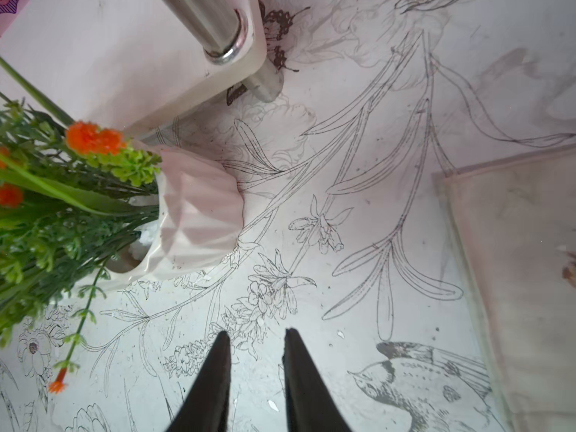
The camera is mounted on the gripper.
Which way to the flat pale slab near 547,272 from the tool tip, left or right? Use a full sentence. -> The flat pale slab near 547,272 lies to the gripper's right.
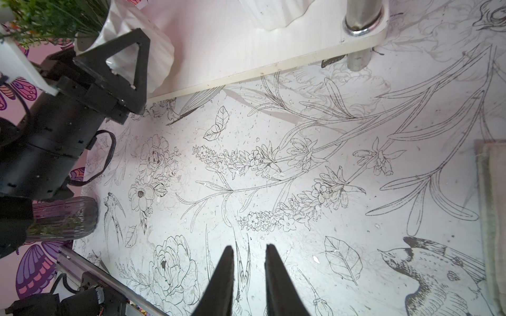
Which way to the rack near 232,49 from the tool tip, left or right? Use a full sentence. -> The rack near 232,49 lies to the gripper's left.
